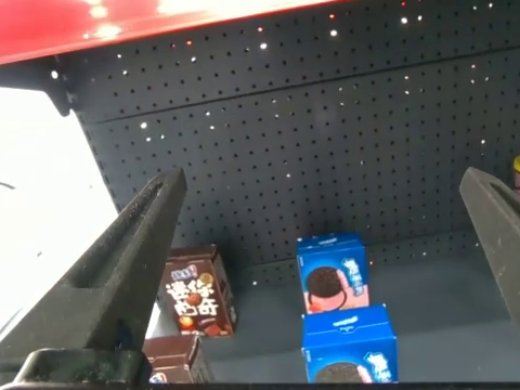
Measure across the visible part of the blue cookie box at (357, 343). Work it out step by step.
Physical size ≈ 9.3 cm
Edges: (302, 343), (395, 343)
Size in the image = 395 - 302 = 93 px
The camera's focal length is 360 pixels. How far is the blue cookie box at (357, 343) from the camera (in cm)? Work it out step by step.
Depth = focal length · physical size / size in the image = 360 · 9.3 / 93 = 36.0 cm
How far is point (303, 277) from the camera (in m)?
0.53
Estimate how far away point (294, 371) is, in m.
0.50
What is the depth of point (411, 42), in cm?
51.4
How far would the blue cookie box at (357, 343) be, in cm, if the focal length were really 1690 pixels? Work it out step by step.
Depth = focal length · physical size / size in the image = 1690 · 9.3 / 93 = 169.0 cm
